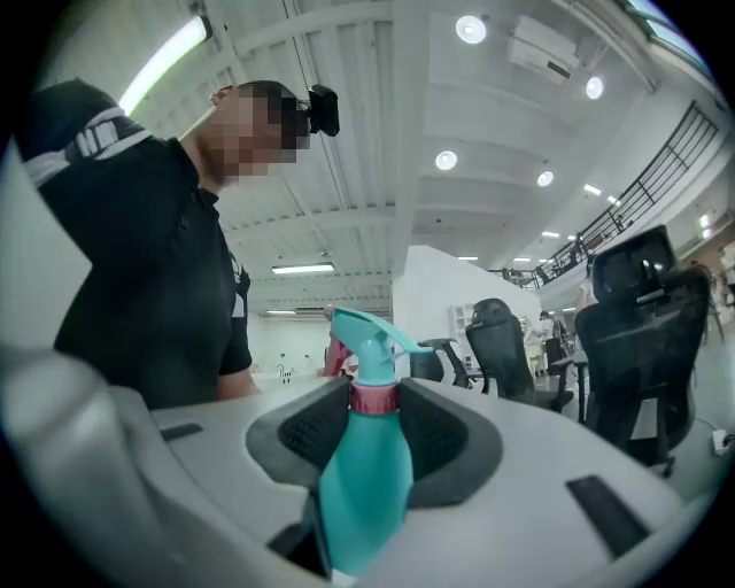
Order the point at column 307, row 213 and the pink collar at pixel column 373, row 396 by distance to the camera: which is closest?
The pink collar at pixel column 373, row 396 is nearer the lens.
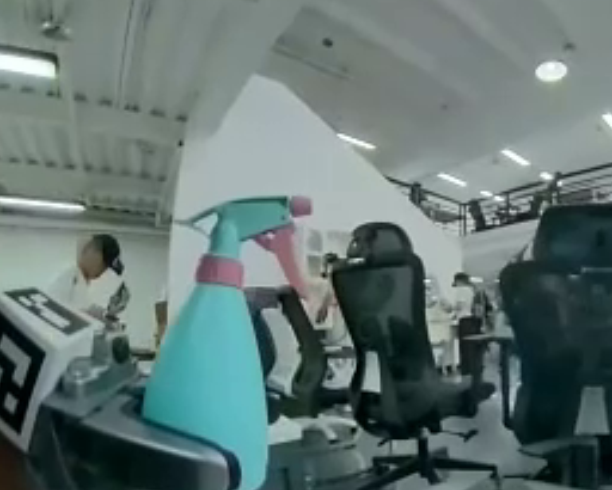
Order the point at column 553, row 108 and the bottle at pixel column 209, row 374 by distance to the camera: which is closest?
The bottle at pixel column 209, row 374 is nearer the lens.
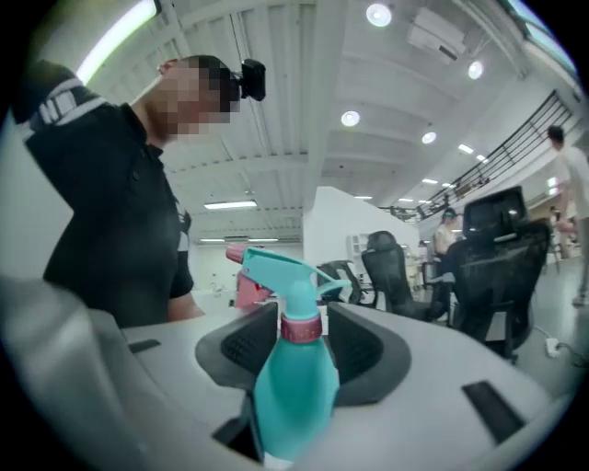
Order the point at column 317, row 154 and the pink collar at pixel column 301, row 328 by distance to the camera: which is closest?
The pink collar at pixel column 301, row 328 is nearer the lens.
